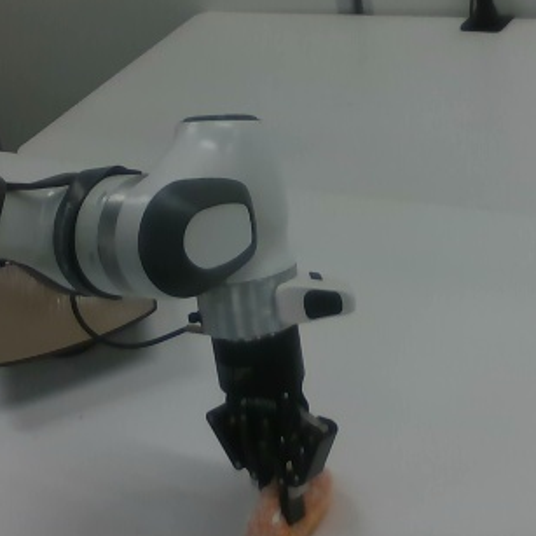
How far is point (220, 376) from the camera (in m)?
0.884
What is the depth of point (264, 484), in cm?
92.5
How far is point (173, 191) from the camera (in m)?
0.767
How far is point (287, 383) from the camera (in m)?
0.875
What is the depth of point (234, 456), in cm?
93.7
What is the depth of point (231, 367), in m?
0.872
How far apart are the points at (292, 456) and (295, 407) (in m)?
0.054
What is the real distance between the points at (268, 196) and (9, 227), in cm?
20.1
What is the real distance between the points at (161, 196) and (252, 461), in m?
0.284
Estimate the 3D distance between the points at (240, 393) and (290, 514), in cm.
12.5
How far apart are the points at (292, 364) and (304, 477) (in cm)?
9.7
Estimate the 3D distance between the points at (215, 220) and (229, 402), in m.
0.212
